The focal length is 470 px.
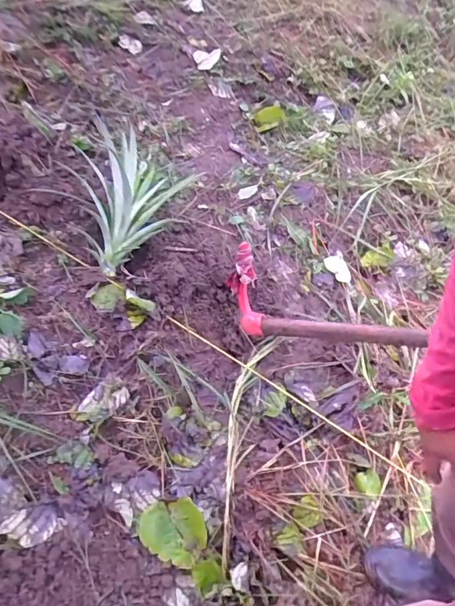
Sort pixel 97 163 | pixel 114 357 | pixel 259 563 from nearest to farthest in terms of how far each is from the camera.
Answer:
pixel 259 563
pixel 114 357
pixel 97 163

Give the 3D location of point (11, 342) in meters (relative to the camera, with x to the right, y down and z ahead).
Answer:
(-0.494, 0.091, 1.068)

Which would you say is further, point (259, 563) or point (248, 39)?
point (248, 39)

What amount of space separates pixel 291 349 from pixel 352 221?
0.569 metres

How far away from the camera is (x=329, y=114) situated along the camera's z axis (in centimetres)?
201.5

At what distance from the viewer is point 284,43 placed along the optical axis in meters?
2.091

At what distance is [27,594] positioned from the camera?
0.825 metres

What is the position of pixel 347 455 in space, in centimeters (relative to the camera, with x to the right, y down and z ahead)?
(30.7, 38.9, 119.7)

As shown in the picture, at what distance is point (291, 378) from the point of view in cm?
126.2

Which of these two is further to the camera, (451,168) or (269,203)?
(451,168)

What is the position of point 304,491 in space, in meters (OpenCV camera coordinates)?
(0.184, 0.449, 1.116)

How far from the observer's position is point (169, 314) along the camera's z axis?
1236 millimetres

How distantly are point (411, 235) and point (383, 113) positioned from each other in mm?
709

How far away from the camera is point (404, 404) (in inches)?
52.00

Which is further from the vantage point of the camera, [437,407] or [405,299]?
[405,299]

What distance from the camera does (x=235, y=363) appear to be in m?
1.258

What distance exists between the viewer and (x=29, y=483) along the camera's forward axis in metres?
0.923

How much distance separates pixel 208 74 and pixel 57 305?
1.174 m

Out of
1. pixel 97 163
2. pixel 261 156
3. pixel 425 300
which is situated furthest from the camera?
pixel 261 156

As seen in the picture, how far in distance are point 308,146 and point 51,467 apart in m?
1.474

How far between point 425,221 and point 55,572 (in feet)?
5.325

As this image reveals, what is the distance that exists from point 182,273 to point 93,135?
630 mm

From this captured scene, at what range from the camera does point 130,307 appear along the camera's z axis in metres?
1.210
